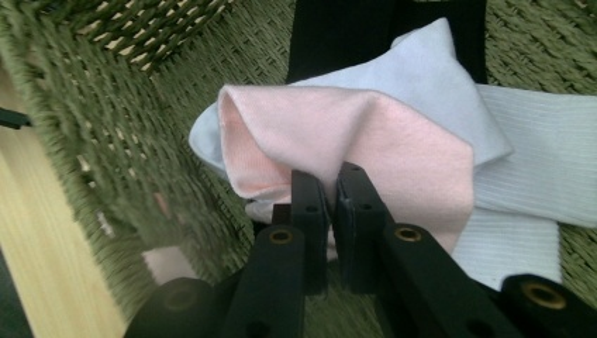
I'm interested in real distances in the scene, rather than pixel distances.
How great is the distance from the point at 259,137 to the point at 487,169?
4.95 inches

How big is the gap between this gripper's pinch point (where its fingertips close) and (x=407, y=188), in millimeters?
34

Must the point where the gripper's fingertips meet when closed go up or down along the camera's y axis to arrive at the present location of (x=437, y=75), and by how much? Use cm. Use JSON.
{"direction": "up", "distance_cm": 5.6}

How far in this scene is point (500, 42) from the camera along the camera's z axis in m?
0.182

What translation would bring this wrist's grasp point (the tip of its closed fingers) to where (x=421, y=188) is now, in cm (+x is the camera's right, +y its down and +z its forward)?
(3.8, 0.1, 0.4)

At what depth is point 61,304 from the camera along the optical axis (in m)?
0.245

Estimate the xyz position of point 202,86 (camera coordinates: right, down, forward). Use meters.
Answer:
(-0.071, -0.061, 0.227)

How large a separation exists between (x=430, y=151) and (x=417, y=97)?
0.059 m

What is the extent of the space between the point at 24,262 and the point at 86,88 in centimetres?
20.6

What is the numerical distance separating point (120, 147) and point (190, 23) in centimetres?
12.1

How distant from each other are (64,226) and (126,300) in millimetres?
212

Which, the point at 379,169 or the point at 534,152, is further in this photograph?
the point at 534,152

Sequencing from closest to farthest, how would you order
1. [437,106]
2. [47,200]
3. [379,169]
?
[379,169]
[437,106]
[47,200]

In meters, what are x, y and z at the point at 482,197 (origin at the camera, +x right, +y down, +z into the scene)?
(0.096, 0.015, 0.159)

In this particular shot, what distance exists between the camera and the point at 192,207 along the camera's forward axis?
17.0cm

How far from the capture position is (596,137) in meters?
0.155

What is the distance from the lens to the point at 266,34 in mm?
220

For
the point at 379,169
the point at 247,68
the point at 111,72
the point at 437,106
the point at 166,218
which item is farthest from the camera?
the point at 247,68

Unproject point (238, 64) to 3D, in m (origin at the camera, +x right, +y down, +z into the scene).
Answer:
(-0.043, -0.076, 0.222)

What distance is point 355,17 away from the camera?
178 millimetres

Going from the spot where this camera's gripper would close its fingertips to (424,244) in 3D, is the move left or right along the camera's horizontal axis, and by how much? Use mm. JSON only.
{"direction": "right", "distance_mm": 19}

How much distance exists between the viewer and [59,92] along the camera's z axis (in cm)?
13.0

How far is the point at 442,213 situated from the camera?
0.116 metres

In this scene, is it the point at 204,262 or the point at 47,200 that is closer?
the point at 204,262

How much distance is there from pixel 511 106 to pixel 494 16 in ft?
0.199

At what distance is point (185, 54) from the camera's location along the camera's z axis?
0.233 meters

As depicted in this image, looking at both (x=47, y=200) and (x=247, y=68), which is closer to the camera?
(x=247, y=68)
